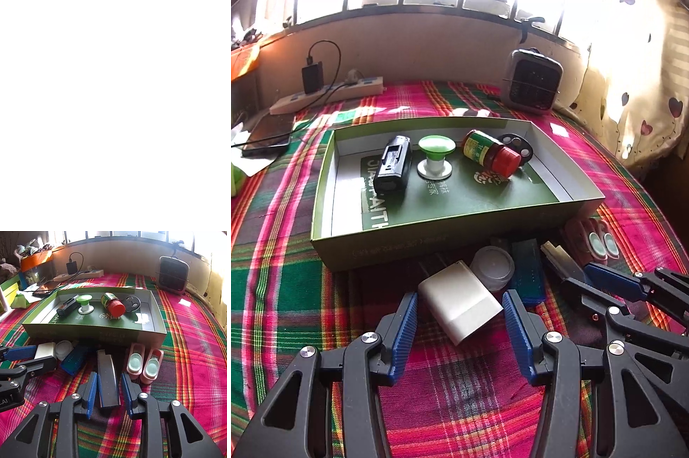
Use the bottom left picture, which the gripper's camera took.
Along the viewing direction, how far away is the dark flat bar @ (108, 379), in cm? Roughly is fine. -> The camera is 12 cm from the dark flat bar @ (108, 379).
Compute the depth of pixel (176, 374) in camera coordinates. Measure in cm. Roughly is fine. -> Looks like 13 cm.
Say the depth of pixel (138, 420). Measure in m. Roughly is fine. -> 0.09 m from the camera.
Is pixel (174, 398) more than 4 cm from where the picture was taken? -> Yes.
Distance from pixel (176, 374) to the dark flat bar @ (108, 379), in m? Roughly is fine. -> 0.09 m or so.
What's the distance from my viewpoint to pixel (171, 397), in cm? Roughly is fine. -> Maybe 11 cm.
